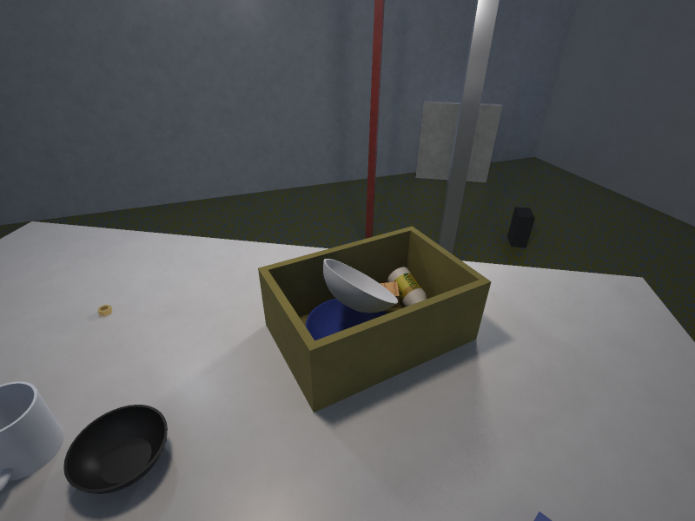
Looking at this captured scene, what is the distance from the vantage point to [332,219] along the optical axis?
115.55 inches

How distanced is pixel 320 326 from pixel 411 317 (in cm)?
18.5

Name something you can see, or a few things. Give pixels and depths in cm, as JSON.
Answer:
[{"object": "bowl", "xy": [354, 293], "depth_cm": 55.3}, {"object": "bottle", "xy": [407, 286], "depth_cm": 67.8}]

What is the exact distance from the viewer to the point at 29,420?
44.5cm

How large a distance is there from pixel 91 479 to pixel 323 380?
286 millimetres

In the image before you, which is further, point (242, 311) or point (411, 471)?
point (242, 311)

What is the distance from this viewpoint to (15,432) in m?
0.43

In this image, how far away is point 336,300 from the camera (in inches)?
27.35

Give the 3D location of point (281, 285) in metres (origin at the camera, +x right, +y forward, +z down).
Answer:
(-0.108, 0.644, 0.041)

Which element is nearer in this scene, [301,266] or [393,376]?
[393,376]

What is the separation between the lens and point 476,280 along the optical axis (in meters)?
0.60

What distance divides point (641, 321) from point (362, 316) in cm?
49.9

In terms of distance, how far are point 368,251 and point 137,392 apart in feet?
1.38

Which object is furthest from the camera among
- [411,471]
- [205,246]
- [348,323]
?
[205,246]

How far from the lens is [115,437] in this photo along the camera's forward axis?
0.50 metres

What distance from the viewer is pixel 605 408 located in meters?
0.55

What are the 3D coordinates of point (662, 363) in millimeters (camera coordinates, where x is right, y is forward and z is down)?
(497, 620, 162)

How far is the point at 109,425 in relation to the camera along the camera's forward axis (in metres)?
0.50
